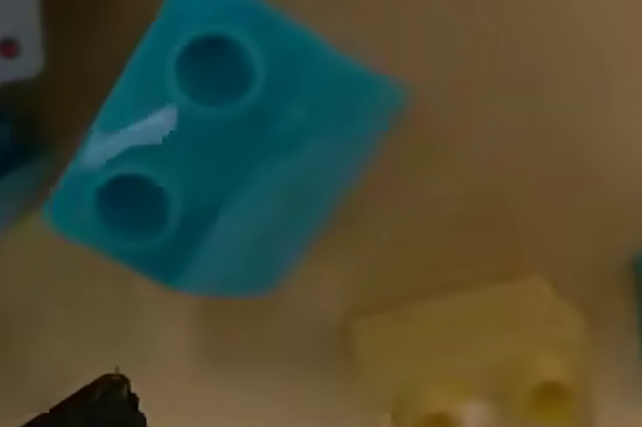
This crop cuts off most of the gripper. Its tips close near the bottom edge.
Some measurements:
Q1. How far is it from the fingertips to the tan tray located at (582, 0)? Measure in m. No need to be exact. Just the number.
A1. 0.07

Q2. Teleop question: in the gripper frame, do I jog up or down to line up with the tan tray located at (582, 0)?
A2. up

